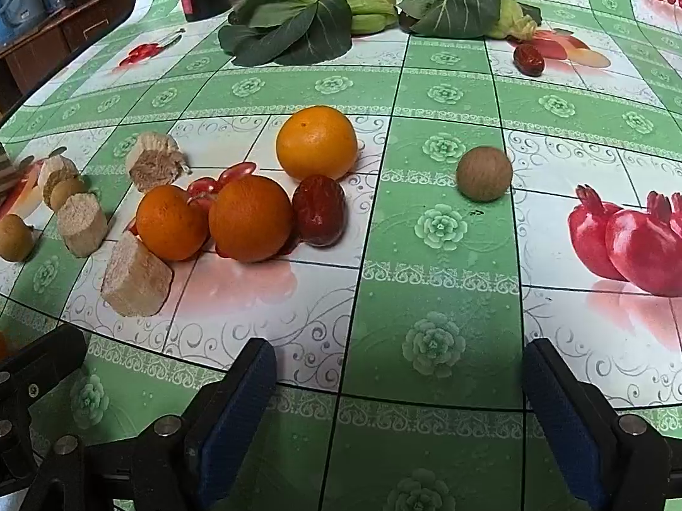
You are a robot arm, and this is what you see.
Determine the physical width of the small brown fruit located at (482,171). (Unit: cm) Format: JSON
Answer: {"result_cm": 2.3}
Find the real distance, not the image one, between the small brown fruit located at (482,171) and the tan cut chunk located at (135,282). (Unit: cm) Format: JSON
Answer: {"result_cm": 14.1}
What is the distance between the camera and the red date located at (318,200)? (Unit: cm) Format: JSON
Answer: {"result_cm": 13.9}
